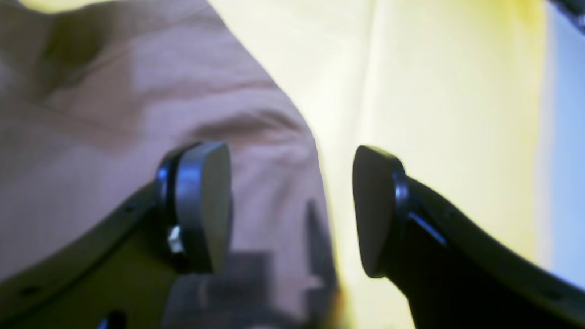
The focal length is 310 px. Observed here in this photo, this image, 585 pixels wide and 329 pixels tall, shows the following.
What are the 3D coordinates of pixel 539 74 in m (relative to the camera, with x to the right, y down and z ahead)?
(0.279, -0.102, 0.359)

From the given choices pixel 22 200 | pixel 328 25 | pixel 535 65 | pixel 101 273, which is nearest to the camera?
pixel 101 273

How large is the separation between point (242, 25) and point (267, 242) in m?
0.150

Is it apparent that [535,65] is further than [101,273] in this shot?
Yes

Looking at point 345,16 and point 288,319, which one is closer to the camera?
point 288,319

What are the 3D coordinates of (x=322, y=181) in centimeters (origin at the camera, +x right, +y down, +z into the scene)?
(2.1, 1.2, 21.7)

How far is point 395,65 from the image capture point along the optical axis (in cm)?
27.4

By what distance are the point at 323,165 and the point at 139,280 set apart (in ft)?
0.534

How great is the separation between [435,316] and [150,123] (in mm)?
168

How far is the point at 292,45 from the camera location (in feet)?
0.774

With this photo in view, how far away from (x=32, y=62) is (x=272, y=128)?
0.447 ft

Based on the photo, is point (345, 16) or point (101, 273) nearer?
point (101, 273)

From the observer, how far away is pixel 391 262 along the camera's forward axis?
88 mm

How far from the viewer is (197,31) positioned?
0.673 ft

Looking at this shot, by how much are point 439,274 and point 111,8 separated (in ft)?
0.711

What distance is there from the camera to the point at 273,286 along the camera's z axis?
0.612 ft

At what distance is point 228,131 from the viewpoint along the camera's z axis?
7.79 inches

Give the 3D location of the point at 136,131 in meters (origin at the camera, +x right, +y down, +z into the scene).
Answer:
(-0.088, -0.018, 0.175)

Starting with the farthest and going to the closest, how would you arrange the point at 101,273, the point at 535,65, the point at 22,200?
the point at 535,65 → the point at 22,200 → the point at 101,273

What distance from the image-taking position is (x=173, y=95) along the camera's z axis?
7.42 inches

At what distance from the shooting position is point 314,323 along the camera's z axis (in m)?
0.191

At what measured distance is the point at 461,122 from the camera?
0.288 metres

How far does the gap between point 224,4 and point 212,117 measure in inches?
3.37
